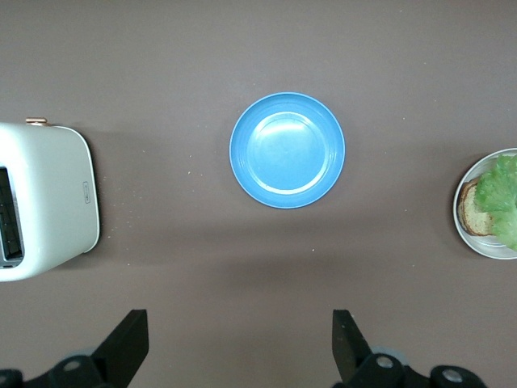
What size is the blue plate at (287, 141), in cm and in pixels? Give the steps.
Real size ≈ 19.9 cm
Opposite edges: (287, 92), (287, 208)
Size in pixels = 208 - 92 = 116 px
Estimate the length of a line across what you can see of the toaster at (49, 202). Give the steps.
Real size ≈ 22.1 cm
Opposite edges: (49, 125), (49, 268)
Size in pixels = 268 - 125 = 143 px
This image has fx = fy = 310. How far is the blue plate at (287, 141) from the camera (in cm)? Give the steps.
Depth = focal length * real size / size in pixels = 310 * 19.9 / 116 = 53.2 cm
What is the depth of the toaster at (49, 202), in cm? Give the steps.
Depth = focal length * real size / size in pixels = 310 * 22.1 / 143 = 47.9 cm
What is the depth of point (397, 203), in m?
0.570
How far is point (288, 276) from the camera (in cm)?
59.4
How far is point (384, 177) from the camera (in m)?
0.564
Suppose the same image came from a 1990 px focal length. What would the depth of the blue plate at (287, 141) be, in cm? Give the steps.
Depth = focal length * real size / size in pixels = 1990 * 19.9 / 116 = 341.4 cm
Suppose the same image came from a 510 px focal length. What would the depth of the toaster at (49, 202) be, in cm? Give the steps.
Depth = focal length * real size / size in pixels = 510 * 22.1 / 143 = 78.8 cm
